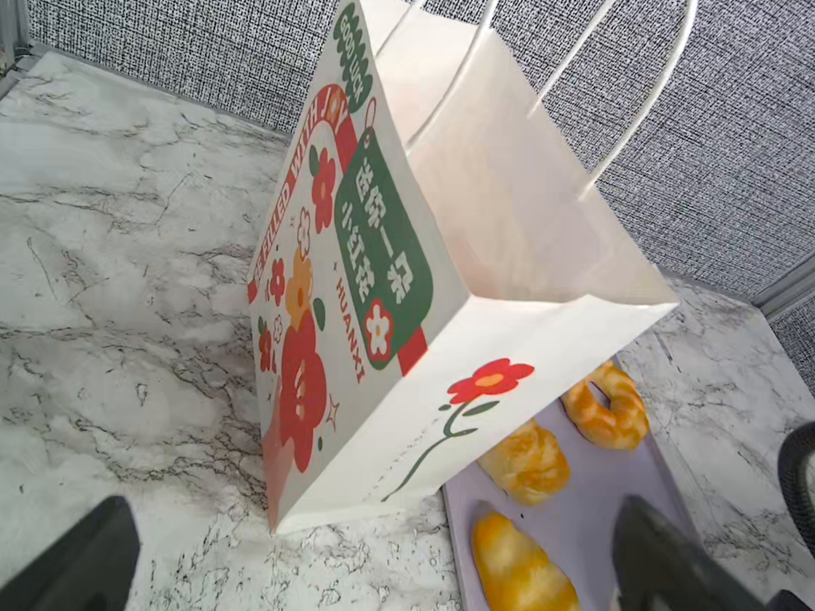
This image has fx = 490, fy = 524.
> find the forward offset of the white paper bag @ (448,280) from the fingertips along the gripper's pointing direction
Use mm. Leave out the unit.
82
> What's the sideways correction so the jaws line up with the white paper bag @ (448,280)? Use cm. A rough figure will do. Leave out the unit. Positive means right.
3
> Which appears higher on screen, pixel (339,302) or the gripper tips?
pixel (339,302)
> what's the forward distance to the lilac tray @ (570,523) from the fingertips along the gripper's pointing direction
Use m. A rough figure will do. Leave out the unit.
0.21
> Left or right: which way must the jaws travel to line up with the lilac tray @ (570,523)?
right
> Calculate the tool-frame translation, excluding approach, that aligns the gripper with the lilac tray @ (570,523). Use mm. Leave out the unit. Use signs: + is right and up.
(177, -305)
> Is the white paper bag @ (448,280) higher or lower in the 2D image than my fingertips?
higher
